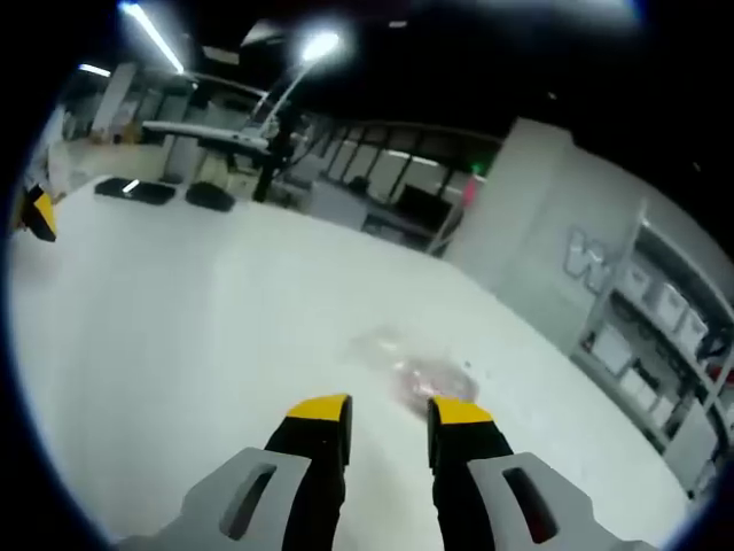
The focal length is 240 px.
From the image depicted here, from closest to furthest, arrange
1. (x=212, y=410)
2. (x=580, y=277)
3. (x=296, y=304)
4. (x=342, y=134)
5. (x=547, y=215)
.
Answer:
(x=212, y=410), (x=296, y=304), (x=580, y=277), (x=547, y=215), (x=342, y=134)

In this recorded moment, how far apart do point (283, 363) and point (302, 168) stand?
3.120m

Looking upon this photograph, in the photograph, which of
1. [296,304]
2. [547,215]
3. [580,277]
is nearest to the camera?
[296,304]

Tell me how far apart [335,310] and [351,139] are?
5.516m

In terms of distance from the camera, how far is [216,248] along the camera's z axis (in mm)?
235

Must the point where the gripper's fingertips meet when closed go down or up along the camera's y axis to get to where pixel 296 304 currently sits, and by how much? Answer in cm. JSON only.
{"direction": "up", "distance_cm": 3.7}

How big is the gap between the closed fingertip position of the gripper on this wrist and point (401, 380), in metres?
0.082

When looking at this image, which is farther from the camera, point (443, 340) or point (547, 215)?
point (547, 215)

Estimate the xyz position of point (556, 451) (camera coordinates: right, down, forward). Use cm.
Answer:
(20.6, 19.7, 18.1)

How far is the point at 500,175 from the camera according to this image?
2.189m

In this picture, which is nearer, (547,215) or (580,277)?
(580,277)

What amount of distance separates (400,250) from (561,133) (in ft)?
8.639

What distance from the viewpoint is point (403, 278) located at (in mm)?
478

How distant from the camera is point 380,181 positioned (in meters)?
4.194

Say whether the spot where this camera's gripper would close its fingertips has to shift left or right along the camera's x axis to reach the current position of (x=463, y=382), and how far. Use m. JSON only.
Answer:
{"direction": "right", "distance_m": 0.066}

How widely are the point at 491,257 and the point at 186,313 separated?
247.3 centimetres

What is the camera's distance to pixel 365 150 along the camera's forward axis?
448.7 centimetres

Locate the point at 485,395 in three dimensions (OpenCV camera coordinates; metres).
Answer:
(0.116, 0.124, 0.238)

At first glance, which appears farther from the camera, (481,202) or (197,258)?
(481,202)

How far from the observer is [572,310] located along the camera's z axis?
0.868 m

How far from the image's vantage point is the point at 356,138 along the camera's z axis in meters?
4.605

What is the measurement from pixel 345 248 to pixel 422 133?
13.730ft

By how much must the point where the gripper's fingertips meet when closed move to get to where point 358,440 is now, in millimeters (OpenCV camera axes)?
(-27, 41, 3)

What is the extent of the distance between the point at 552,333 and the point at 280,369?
1.159 metres

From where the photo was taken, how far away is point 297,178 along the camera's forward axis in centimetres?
265.0

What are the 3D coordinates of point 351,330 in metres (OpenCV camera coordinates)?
(-0.031, 0.044, 0.239)

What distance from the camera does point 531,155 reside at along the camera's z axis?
1.962 m
